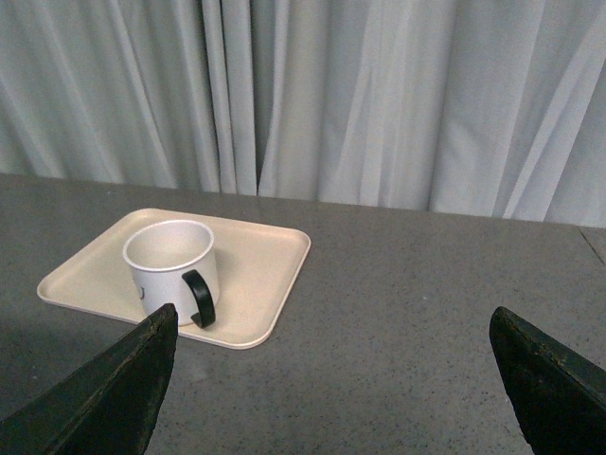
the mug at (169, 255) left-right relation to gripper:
left
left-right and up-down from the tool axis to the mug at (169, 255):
left by 169 mm; down by 179 mm
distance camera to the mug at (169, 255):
448 mm
